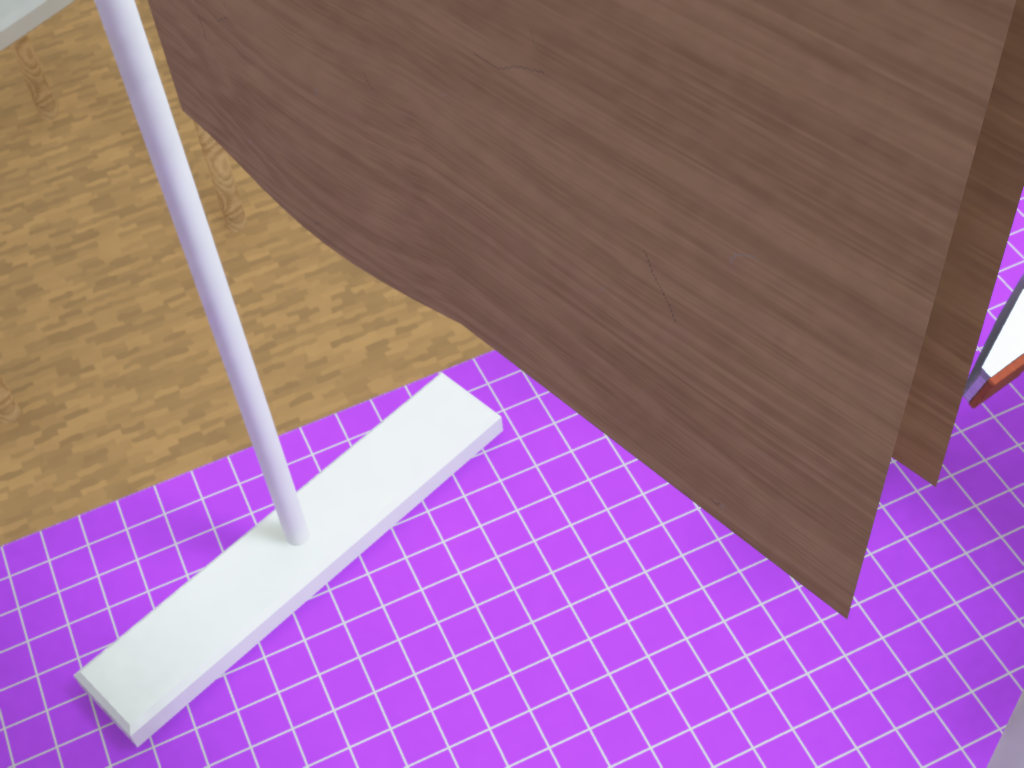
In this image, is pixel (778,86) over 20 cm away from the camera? No
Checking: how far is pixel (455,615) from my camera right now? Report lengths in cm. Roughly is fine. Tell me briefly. The scene depth at pixel (455,615) is 46 cm.
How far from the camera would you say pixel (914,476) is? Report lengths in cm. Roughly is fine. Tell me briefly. Pixel (914,476) lies at roughly 48 cm from the camera.
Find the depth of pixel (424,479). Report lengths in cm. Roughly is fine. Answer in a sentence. From where the picture was taken, pixel (424,479) is about 48 cm away.
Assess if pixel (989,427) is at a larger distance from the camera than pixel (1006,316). Yes
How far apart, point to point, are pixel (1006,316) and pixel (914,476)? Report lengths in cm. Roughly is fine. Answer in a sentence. Measured point to point, pixel (1006,316) and pixel (914,476) are 12 cm apart.
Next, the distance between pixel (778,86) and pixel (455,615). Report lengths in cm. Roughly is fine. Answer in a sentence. The real-world distance between pixel (778,86) and pixel (455,615) is approximately 33 cm.
